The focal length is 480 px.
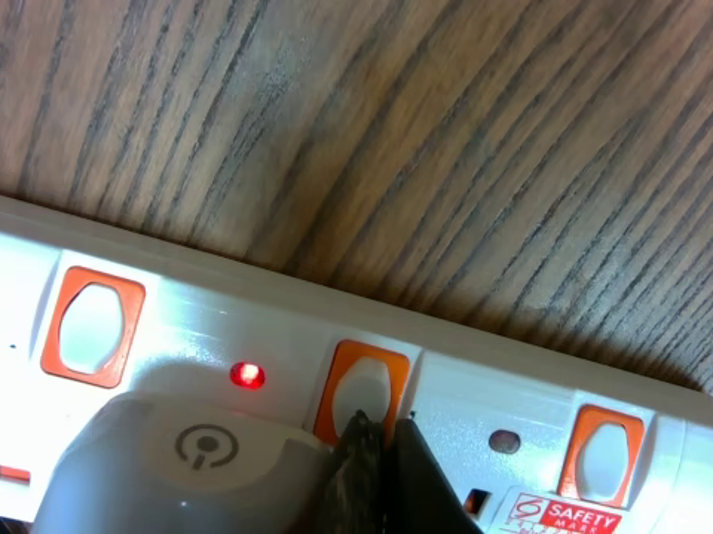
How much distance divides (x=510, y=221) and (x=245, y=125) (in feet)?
0.203

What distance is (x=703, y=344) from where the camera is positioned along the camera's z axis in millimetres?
117

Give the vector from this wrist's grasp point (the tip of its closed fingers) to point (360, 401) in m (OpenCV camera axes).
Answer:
(-0.006, -0.007, 0.003)

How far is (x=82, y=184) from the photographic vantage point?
0.110 m

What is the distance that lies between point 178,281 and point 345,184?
4.0 cm

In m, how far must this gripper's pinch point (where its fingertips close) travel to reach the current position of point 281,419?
0.022

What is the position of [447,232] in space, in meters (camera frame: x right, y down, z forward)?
(0.021, -0.008, 0.110)

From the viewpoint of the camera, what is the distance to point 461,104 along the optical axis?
100mm

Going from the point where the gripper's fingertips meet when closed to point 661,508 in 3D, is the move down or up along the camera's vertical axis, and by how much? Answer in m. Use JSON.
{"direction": "down", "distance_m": 0.019}

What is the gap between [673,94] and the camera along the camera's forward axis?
97 mm

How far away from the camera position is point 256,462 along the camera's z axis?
77mm

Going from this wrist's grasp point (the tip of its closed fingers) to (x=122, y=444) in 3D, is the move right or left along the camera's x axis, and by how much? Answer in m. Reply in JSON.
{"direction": "left", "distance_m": 0.042}

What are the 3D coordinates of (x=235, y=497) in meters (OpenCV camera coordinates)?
(-0.017, 0.033, 0.070)

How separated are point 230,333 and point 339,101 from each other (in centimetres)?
5.2

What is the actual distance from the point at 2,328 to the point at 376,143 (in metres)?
0.081

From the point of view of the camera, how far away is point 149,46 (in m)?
0.100

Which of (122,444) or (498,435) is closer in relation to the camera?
(122,444)

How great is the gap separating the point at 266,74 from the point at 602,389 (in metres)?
0.099

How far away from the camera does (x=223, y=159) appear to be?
0.350 ft

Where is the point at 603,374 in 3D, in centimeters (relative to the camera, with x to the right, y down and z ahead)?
(5.9, 2.6, 11.1)

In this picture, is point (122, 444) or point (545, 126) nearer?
point (122, 444)

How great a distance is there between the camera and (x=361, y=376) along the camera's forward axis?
9.7 centimetres

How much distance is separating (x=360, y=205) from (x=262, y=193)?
0.86 inches

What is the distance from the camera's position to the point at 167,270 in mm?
97
